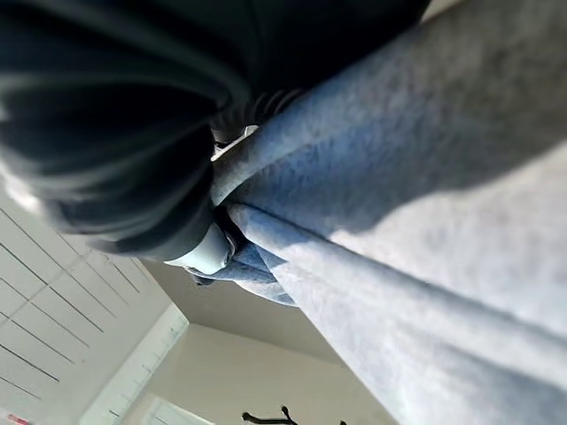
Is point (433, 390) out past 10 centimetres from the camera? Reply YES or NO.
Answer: NO
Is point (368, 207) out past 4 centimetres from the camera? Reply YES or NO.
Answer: YES
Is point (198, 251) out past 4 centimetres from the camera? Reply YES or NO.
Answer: YES
